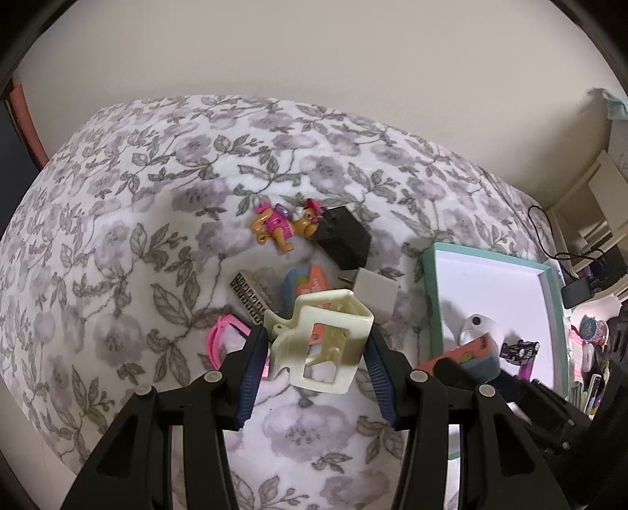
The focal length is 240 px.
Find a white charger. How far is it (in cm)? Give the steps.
Position in the image: (375, 294)
Endpoints: (358, 268), (393, 312)
Apparent size = sqrt((393 - 358)**2 + (312 - 268)**2) = 56 px
True size ~ 5.0 cm
Distance = focal length * true size / apparent size = 240 * 5.0 / 56 = 21.4 cm
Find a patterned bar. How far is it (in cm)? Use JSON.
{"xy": [251, 298], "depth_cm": 19.9}
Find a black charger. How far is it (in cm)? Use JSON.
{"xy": [345, 235], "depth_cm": 20.8}
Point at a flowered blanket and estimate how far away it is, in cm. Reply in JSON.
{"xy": [118, 235], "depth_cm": 22.2}
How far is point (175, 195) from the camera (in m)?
0.246
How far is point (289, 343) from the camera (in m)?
0.109
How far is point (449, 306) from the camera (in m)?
0.237
